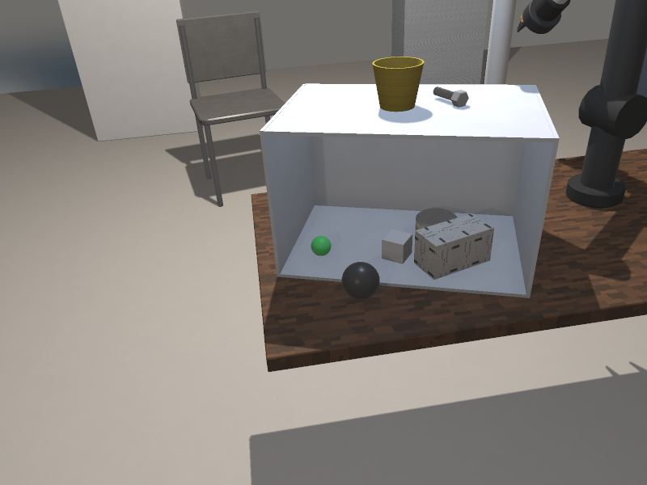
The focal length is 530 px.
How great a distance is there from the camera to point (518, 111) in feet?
2.880

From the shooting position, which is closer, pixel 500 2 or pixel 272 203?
pixel 272 203

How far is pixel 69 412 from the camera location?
5.215ft

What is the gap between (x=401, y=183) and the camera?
1165 millimetres

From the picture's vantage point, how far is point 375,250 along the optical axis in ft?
3.465

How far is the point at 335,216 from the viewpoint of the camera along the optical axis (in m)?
1.190

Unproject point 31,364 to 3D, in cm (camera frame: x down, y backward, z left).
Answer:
(40.9, -178.0, 98.0)

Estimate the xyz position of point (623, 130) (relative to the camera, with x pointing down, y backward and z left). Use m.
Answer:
(-0.229, -1.083, -0.613)

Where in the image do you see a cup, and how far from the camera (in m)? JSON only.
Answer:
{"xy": [397, 82], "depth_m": 0.874}

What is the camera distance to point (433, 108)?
0.913 m

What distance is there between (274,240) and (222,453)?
2.519 feet

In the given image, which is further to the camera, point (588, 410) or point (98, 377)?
point (98, 377)

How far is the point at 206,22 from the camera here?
2.642 metres

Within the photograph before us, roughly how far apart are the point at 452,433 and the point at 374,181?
0.756m

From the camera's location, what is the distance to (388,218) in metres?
1.167

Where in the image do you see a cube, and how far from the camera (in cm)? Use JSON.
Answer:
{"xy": [396, 246], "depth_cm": 99.7}

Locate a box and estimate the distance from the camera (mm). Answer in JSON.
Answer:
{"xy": [453, 246], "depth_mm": 942}

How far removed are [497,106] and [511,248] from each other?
287mm

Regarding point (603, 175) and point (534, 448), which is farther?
point (534, 448)

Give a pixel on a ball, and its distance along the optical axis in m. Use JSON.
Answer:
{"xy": [361, 280], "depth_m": 0.892}

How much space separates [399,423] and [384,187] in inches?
27.92
